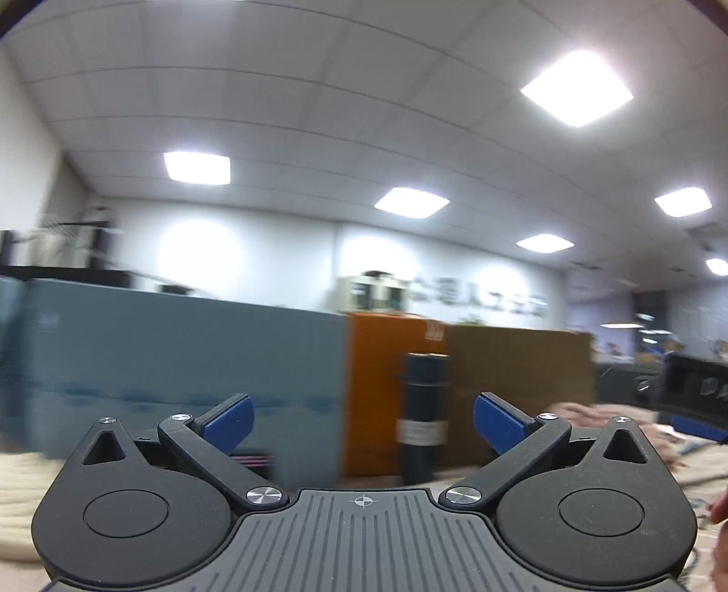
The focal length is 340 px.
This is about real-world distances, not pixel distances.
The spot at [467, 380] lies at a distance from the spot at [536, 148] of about 2.58 metres.
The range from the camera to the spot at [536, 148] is 2.33 metres.
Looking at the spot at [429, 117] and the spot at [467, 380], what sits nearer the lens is the spot at [467, 380].
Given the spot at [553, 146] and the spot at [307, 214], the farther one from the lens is the spot at [307, 214].
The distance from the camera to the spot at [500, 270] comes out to 4.94 metres.
